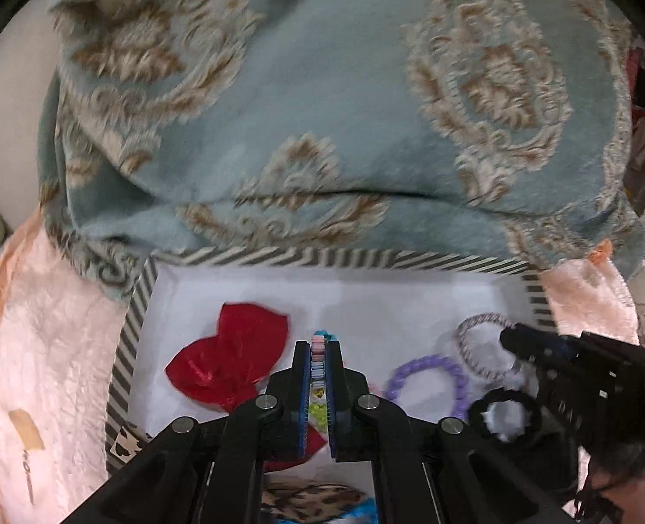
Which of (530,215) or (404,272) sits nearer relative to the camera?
(404,272)

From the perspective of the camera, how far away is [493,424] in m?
0.144

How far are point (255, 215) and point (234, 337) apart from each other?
10.4 centimetres

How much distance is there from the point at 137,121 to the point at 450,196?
26.8cm

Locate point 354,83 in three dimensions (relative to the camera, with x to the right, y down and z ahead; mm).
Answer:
(24, -136, 171)

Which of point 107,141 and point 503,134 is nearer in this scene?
point 107,141

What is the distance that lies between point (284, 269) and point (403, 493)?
164mm

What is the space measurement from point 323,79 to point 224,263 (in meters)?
0.157

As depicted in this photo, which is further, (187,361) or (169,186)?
(169,186)

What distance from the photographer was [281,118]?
0.610 feet

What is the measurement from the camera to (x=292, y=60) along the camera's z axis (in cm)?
16.3

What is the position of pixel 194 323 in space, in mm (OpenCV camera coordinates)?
(-92, 43, 172)

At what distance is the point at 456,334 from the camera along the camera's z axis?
0.611 ft

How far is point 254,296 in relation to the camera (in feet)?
0.619

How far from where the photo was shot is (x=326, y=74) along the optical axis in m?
0.169

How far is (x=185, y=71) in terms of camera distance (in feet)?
0.504

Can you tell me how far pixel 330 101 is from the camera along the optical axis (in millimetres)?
178

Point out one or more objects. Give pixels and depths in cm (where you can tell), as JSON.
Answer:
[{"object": "purple bead bracelet", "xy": [424, 361]}, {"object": "teal damask blanket", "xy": [319, 118], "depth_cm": 18.5}, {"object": "red bow", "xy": [231, 363], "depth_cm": 14.3}, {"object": "multicoloured bead bracelet", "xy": [317, 372]}, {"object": "braided lilac bangle", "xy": [472, 332]}, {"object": "black scrunchie", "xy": [476, 413], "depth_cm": 14.2}]
